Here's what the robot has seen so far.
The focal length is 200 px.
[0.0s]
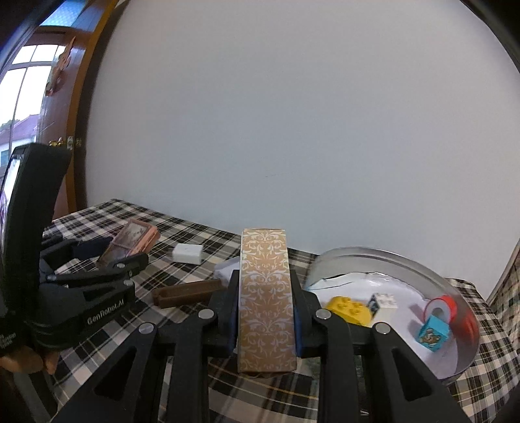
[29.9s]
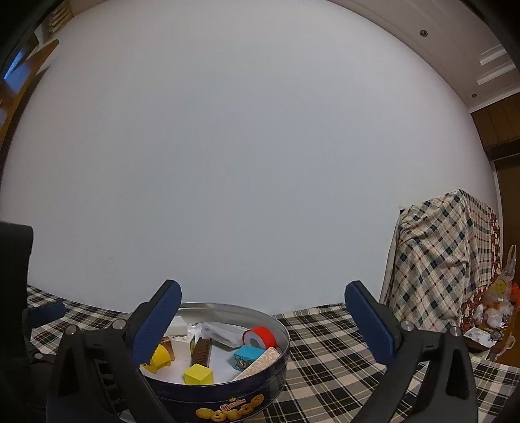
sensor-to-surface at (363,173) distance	55.9 cm
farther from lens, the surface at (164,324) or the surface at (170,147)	the surface at (170,147)
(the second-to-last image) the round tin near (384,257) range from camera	30.3 cm
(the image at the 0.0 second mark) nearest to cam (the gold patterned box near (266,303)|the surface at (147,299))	the gold patterned box near (266,303)
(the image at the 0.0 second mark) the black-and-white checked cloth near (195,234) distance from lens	41.6 cm
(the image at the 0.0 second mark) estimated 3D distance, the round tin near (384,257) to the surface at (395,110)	28.3 cm
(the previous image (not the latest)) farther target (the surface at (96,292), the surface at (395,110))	the surface at (395,110)
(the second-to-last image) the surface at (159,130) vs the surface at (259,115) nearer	the surface at (259,115)
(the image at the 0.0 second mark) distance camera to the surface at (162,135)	44.4 cm
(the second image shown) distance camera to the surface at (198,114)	44.2 cm
